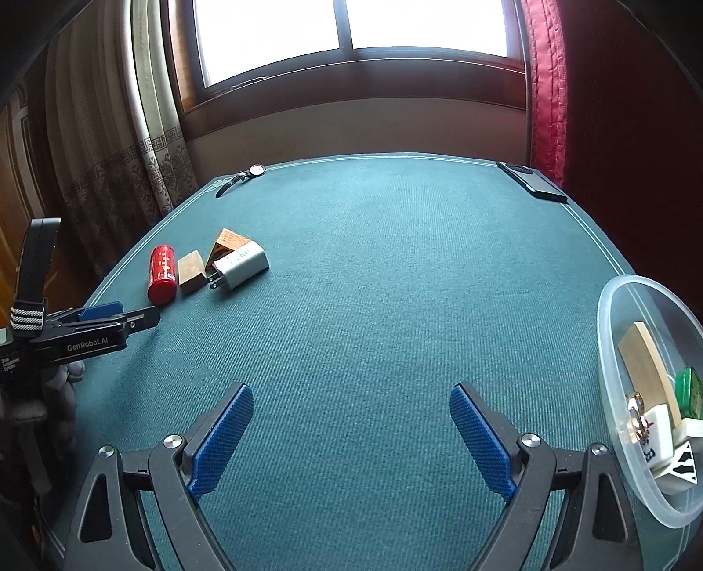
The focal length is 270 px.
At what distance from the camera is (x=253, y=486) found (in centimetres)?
11.5

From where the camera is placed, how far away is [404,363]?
6.30 inches

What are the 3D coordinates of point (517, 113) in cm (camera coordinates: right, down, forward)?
(41.1, -49.1, 44.9)

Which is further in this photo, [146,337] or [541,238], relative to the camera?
[541,238]

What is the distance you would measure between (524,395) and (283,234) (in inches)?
10.58

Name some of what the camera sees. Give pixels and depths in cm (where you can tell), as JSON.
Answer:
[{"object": "clear bowl", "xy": [615, 308]}, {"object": "dark phone", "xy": [532, 181], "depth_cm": 34.3}]

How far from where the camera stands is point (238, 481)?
0.117 meters

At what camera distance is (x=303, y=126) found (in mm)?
597

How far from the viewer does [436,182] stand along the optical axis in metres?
0.346

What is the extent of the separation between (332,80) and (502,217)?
0.568 metres

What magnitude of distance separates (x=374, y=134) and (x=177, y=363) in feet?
2.184

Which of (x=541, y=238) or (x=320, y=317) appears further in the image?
(x=541, y=238)

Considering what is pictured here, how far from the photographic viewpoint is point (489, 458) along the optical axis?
7.1cm

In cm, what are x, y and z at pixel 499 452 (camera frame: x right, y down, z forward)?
(4.5, 4.4, 6.5)

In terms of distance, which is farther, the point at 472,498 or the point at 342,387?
the point at 342,387

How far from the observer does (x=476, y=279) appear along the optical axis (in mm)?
203

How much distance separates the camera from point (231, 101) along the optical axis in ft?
1.815

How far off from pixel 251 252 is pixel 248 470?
17.6cm
